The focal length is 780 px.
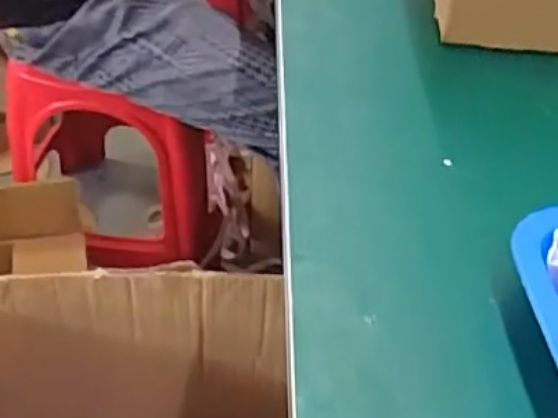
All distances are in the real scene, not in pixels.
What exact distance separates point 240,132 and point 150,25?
6.94 inches

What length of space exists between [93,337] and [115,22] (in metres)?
0.385

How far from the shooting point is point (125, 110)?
1.089m

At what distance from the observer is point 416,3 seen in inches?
24.56

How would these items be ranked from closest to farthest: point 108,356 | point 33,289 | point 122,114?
1. point 33,289
2. point 108,356
3. point 122,114

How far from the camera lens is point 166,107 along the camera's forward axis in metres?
1.018

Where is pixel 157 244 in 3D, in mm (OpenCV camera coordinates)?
(-192, 55, 1231)

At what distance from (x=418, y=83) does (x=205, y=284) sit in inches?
14.14

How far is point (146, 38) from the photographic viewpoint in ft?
3.145

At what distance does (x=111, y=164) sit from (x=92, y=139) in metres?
0.175

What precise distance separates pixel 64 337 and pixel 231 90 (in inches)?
13.76

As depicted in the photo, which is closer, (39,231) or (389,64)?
(389,64)

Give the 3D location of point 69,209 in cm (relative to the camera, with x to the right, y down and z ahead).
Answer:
(-31.5, 0.1, 117.6)

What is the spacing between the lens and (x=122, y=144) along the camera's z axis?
1644 millimetres

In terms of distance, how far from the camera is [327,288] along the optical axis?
398 mm

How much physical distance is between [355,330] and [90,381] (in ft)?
2.015

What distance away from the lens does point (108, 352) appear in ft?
2.967

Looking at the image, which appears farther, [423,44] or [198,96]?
[198,96]

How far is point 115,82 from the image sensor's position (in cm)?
100.4

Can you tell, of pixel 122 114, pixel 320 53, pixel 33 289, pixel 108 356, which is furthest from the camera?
pixel 122 114

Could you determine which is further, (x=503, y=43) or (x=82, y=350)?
(x=82, y=350)

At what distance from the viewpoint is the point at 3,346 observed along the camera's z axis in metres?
0.874

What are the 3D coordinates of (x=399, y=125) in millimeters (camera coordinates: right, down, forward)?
(85, -60, 553)
